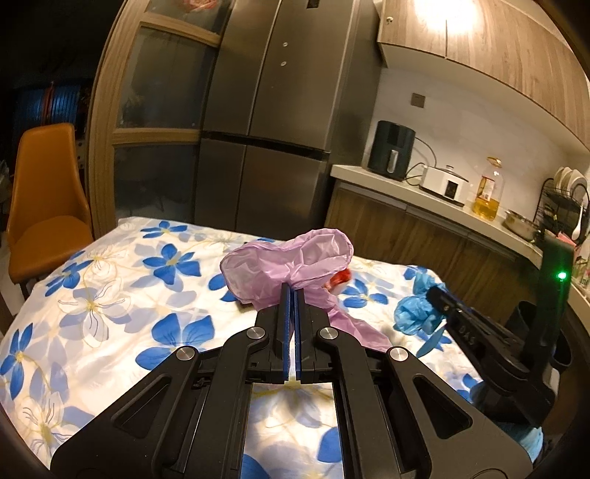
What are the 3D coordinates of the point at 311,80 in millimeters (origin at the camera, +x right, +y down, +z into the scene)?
(71, -584, 703)

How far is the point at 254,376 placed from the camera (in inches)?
2.54

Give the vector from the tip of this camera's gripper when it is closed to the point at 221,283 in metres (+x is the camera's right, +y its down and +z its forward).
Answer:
(-0.104, 0.036, 0.181)

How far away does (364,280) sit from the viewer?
0.42m

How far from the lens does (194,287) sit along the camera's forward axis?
28.5cm

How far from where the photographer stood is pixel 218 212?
43.78 inches

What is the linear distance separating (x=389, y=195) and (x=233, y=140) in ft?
2.39

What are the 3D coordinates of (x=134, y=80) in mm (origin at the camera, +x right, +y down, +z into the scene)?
(-711, -692, 633)

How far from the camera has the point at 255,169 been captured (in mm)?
929

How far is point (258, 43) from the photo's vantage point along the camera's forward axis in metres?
0.74

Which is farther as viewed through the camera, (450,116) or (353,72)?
(450,116)

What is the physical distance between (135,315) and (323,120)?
79.5 cm

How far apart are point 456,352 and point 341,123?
2.798 ft

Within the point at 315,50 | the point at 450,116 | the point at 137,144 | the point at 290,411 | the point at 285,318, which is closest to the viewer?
the point at 285,318

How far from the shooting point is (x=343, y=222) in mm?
952

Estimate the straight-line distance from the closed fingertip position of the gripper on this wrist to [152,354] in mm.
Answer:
171

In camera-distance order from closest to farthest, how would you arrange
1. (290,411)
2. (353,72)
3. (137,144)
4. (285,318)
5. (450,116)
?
1. (285,318)
2. (290,411)
3. (353,72)
4. (137,144)
5. (450,116)

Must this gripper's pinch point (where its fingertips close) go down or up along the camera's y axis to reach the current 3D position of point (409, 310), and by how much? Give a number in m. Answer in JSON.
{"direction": "down", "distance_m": 0.039}

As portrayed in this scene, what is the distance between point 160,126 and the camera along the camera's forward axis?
90.3 centimetres

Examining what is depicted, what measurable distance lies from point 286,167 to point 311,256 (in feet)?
2.56

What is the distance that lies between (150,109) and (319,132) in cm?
81.5

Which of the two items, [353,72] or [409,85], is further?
[409,85]

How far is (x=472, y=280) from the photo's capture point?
718 millimetres

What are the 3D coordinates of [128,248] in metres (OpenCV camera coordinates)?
(-0.286, 0.025, 0.315)

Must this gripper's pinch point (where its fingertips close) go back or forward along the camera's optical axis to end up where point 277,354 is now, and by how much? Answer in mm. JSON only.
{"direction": "back", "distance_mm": 60}

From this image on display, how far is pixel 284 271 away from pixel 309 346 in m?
0.06

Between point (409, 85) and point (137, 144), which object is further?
point (409, 85)
